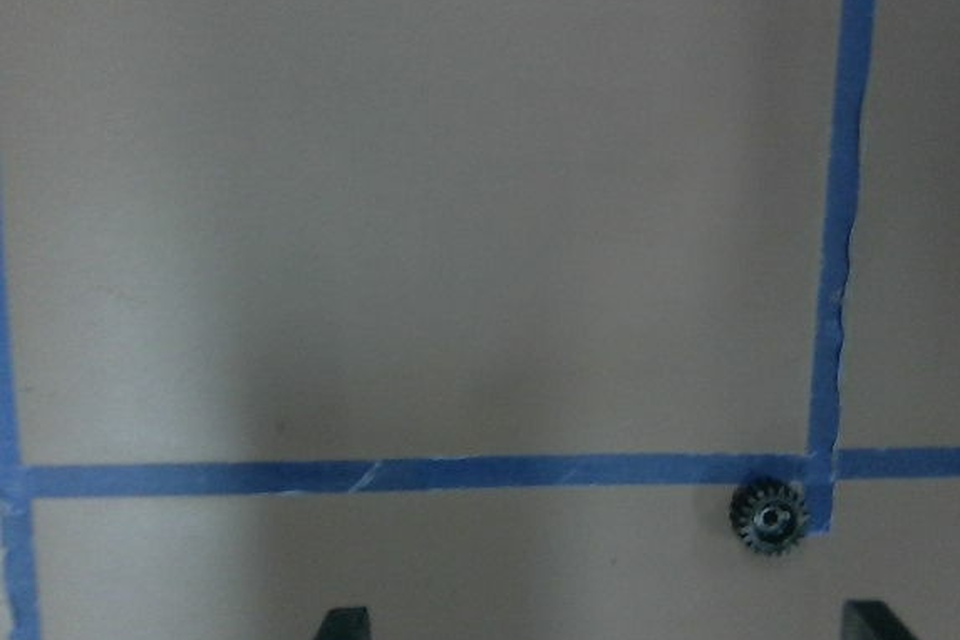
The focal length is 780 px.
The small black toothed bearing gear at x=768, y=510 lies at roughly 9.4 inches from the camera.
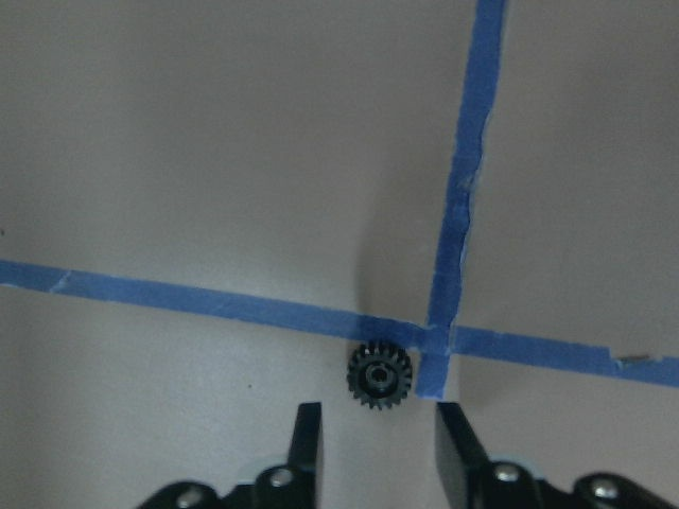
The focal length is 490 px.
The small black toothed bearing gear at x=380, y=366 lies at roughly 6.5 inches from the camera.
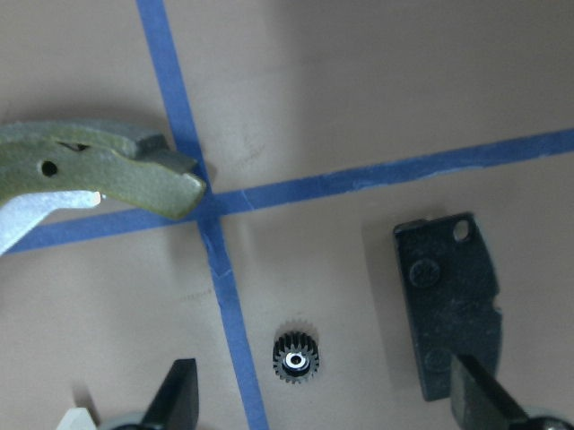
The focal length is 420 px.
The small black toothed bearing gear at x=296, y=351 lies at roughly 7.5 inches from the camera.
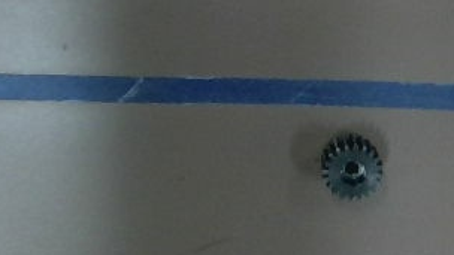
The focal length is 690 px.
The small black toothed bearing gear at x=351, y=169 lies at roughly 10.0 inches from the camera.
